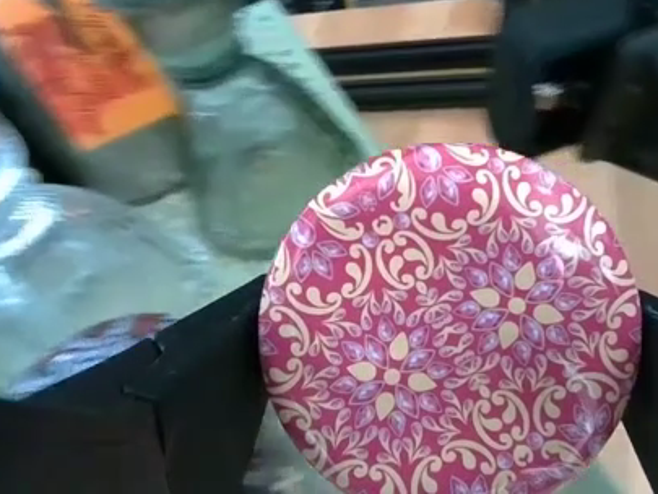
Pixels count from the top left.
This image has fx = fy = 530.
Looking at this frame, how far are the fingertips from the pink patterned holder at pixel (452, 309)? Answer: About 0.027m.
